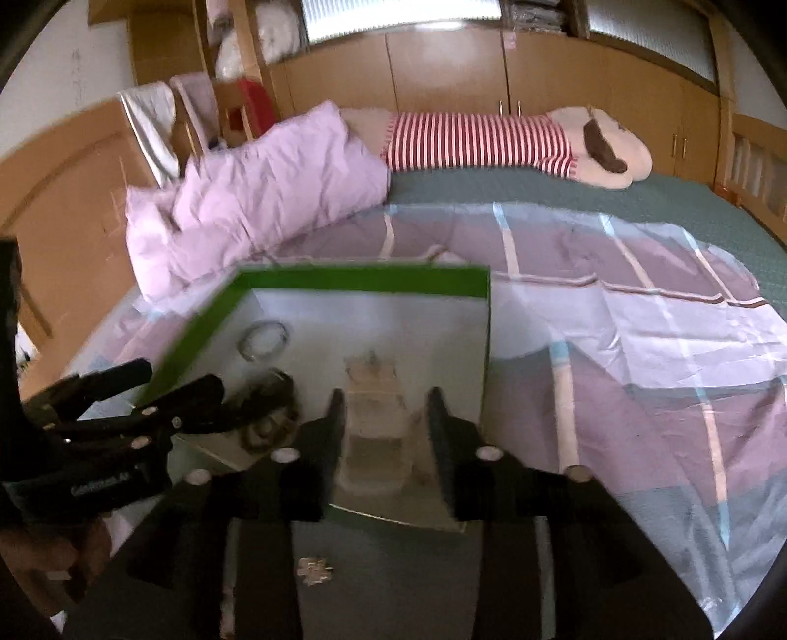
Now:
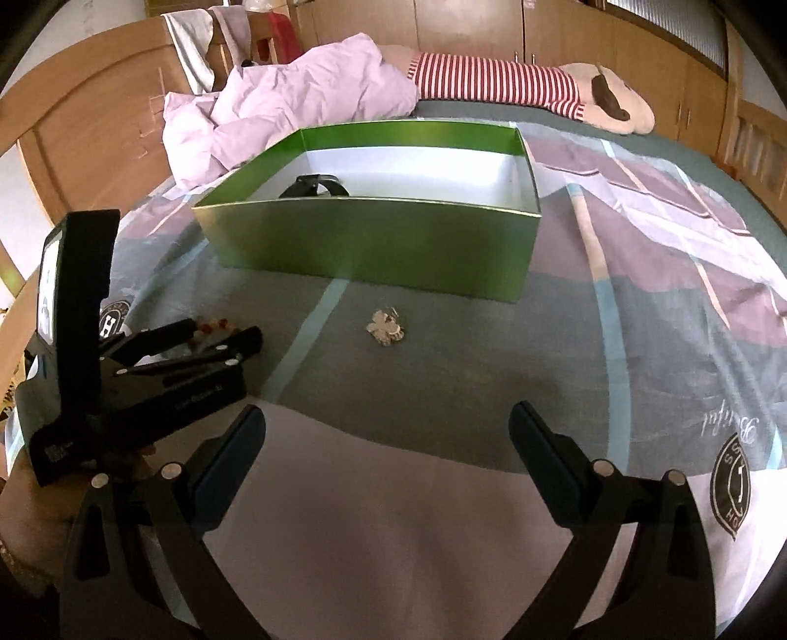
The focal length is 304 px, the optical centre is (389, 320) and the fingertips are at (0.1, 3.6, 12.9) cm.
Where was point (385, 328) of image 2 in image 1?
[312, 574]
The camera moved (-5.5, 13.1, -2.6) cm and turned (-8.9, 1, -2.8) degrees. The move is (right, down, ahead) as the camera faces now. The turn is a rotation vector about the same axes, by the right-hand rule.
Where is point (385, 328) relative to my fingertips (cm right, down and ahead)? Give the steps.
Match in image 1: (312, 574)
Lens distortion: too large to triangulate
Estimated depth ≈ 18.4 cm
Right of the camera = (x - centre x) · depth / focal length = (385 - 389) · 18.4 / 304 = -0.2 cm
Down from the camera = (y - centre y) · depth / focal length = (328 - 320) · 18.4 / 304 = 0.5 cm
Offset = (right, down, depth) - fingertips = (-0.2, 0.5, 18.4) - (0.1, 3.6, 12.9) = (-0.3, -3.1, 5.5) cm
Between the fingers? no
